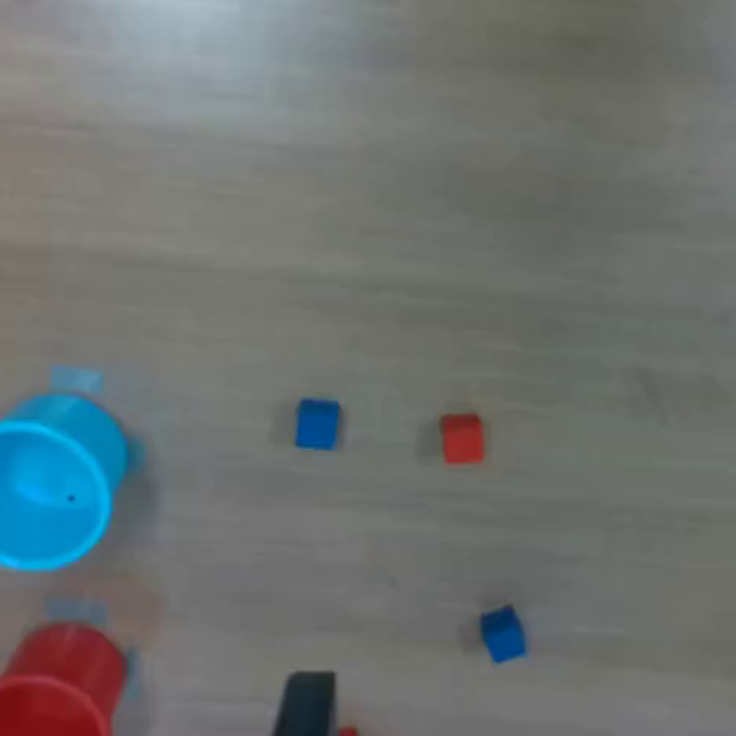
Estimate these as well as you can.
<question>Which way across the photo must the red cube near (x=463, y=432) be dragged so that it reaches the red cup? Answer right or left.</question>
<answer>left</answer>
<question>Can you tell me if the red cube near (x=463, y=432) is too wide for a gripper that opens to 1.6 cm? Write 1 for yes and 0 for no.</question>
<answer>1</answer>
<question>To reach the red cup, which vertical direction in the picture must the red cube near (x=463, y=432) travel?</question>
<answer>down</answer>
